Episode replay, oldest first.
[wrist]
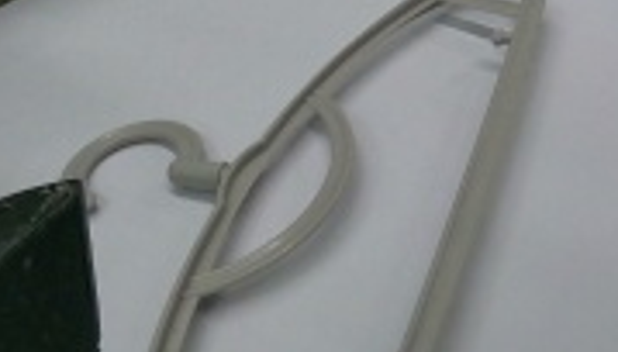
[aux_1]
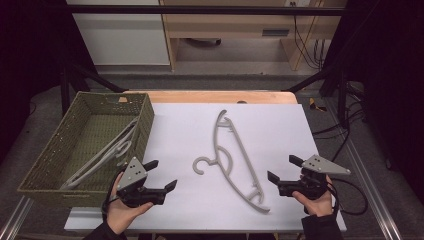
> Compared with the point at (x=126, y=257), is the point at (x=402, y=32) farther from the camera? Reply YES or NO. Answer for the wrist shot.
YES
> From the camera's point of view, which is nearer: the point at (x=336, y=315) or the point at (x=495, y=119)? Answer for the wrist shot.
point at (x=336, y=315)
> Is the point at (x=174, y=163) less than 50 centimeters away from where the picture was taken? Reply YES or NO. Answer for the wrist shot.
YES
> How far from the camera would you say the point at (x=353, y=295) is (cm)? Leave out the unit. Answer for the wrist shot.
26.4
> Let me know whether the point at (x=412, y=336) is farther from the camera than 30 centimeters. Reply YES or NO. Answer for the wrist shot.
NO
